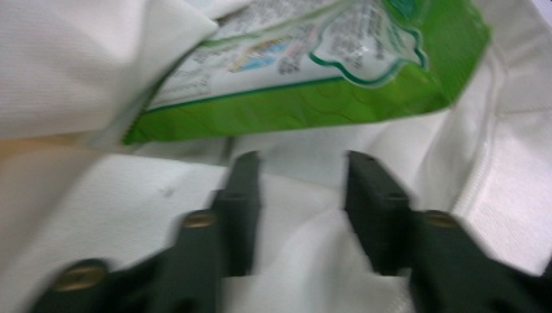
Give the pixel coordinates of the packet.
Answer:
(313, 98)

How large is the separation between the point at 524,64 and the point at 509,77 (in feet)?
0.042

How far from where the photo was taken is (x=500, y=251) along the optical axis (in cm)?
9.4

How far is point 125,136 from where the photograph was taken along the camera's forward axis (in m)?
0.134

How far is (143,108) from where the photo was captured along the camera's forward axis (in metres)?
0.135

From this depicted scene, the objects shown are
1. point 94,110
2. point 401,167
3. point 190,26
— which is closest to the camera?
point 94,110

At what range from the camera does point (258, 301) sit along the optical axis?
0.093 metres

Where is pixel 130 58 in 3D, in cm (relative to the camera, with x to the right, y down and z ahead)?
(-5.6, -3.8, 10.7)

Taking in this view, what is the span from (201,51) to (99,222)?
3.82 inches

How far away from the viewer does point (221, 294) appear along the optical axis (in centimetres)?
5.2

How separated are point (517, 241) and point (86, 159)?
0.521 feet

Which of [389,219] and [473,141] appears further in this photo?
[473,141]

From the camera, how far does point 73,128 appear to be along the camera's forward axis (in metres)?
0.095

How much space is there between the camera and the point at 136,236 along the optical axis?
0.093 metres

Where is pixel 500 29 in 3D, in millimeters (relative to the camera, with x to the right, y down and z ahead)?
(140, -79, 175)

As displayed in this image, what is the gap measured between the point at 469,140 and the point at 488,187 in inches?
1.22

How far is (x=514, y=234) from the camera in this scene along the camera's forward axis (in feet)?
0.316

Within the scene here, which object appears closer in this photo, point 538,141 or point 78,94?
point 78,94
